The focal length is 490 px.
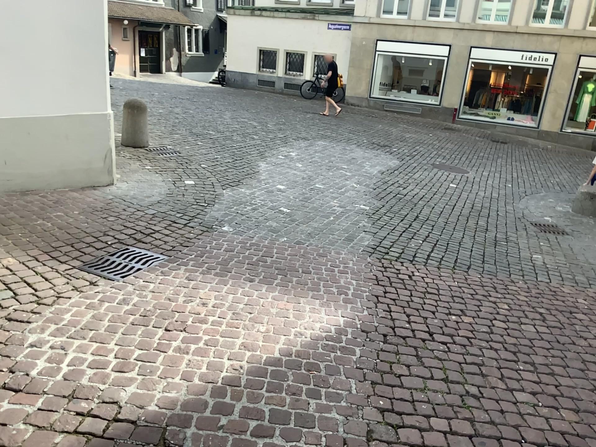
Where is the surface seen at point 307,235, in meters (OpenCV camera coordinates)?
(0.13, 0.10, 4.51)

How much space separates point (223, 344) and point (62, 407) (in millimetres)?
838

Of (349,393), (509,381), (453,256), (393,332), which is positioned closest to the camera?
(349,393)

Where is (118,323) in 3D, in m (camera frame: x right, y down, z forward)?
(-0.94, 0.54, 2.66)

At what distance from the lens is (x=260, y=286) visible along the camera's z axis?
11.0 feet

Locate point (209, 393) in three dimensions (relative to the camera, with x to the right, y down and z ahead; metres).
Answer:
(-0.37, 0.75, 2.19)

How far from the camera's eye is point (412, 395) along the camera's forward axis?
2.38 metres

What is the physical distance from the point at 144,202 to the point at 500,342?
334 centimetres

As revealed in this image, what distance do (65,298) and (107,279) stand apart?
338mm

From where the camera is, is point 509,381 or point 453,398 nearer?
point 453,398

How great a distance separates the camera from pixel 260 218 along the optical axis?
4.77 m

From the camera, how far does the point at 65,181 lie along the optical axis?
15.9ft

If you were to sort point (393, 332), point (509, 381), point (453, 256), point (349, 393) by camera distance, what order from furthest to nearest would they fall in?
point (453, 256) → point (393, 332) → point (509, 381) → point (349, 393)

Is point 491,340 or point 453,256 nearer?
point 491,340

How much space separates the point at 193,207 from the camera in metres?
4.82

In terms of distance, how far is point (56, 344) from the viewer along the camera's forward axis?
2.41 metres

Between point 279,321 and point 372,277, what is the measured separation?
1.10 metres

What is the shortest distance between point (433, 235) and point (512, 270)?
32.4 inches

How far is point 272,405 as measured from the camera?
217 centimetres

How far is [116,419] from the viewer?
1.96 metres

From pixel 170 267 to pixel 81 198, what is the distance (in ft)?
5.51

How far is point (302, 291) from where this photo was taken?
3.37 m

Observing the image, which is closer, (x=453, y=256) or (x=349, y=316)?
(x=349, y=316)
